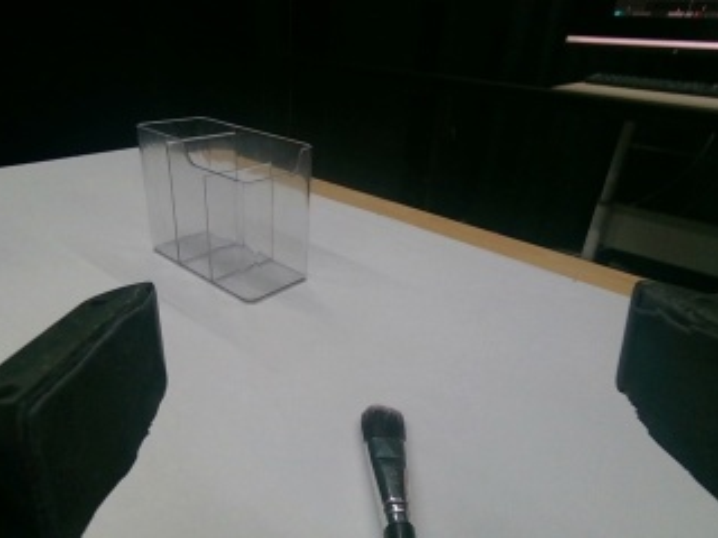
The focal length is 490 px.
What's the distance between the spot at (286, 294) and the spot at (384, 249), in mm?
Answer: 120 millimetres.
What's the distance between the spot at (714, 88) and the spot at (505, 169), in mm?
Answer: 903 millimetres.
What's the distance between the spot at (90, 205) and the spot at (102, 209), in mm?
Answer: 20 millimetres.
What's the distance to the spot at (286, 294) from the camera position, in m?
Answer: 0.35 metres.
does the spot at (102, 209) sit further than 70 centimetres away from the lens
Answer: No.
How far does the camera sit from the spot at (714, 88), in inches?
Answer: 50 inches.
